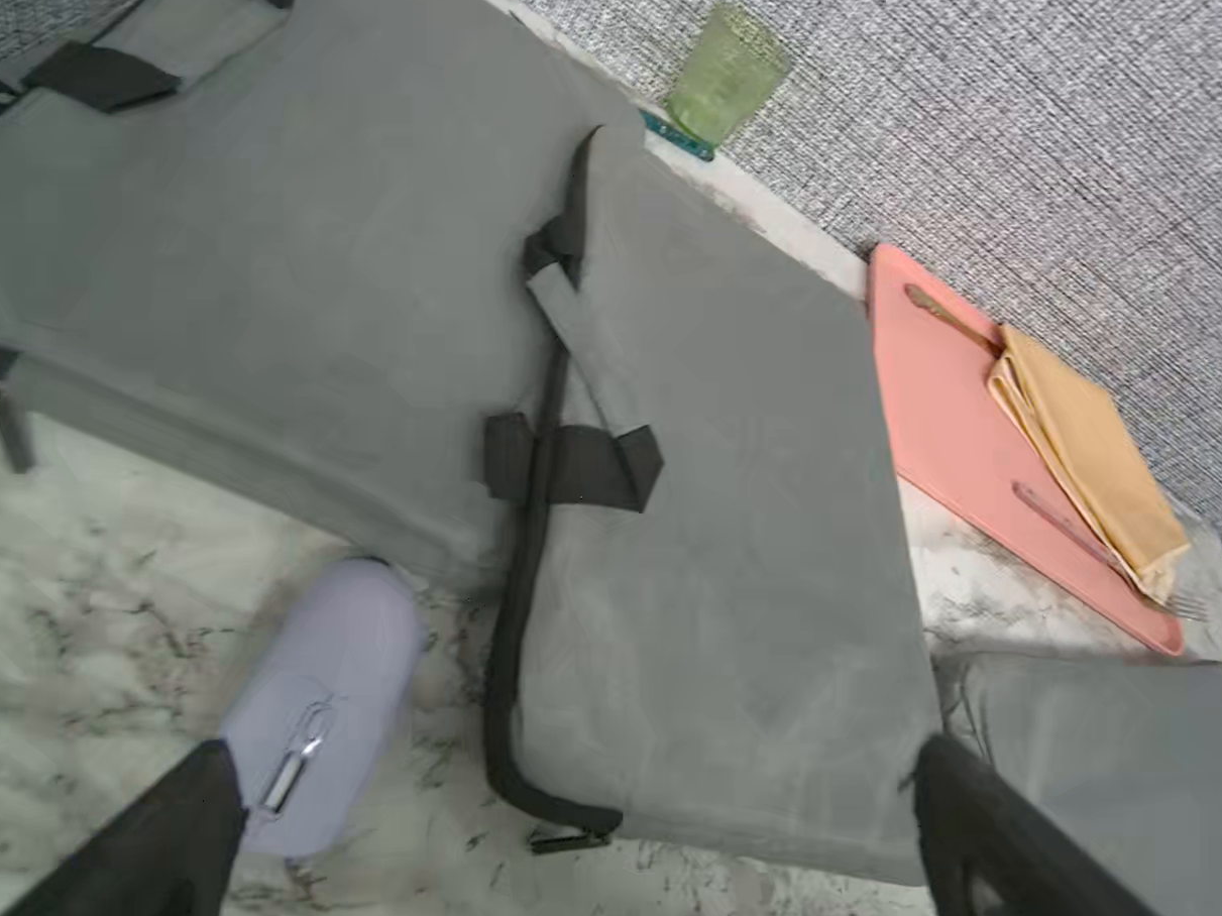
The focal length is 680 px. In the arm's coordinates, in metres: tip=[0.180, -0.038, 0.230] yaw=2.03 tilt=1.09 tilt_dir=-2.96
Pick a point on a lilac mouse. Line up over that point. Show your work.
Lilac mouse: at (322, 712)
Spot straight below the gripper: (305, 804)
Error right in the picture ~ 0.001 m
Error up in the picture ~ 0.026 m
Picture right, in the arm's axes = (cos(yaw), sin(yaw)) = (cos(2.03), sin(2.03)) = (-0.443, 0.896)
Picture up, in the arm's axes = (-sin(yaw), cos(yaw)) = (-0.896, -0.443)
Move = error right * picture right + error up * picture up = 0.001 * (-0.443, 0.896) + 0.026 * (-0.896, -0.443) = (-0.024, -0.011) m
New position = tip + move = (0.180, -0.038) + (-0.024, -0.011) = (0.156, -0.049) m
Distance to move = sqrt((-0.024)**2 + (-0.011)**2) = 0.026 m
Lined up to begin with (within 0.02 m)? 0.026 >= 0.02, so no
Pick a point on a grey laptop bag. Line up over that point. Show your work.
Grey laptop bag: at (703, 556)
Spot straight below the gripper: (305, 804)
Error right in the picture ~ 0.171 m
Error up in the picture ~ 0.103 m
Picture right, in the arm's axes = (cos(yaw), sin(yaw)) = (cos(2.03), sin(2.03)) = (-0.443, 0.896)
Picture up, in the arm's axes = (-sin(yaw), cos(yaw)) = (-0.896, -0.443)
Move = error right * picture right + error up * picture up = 0.171 * (-0.443, 0.896) + 0.103 * (-0.896, -0.443) = (-0.168, 0.108) m
New position = tip + move = (0.180, -0.038) + (-0.168, 0.108) = (0.012, 0.070) m
Distance to move = sqrt((-0.168)**2 + 0.108**2) = 0.200 m
Lined up to begin with (within 0.02 m)? 0.200 >= 0.02, so no
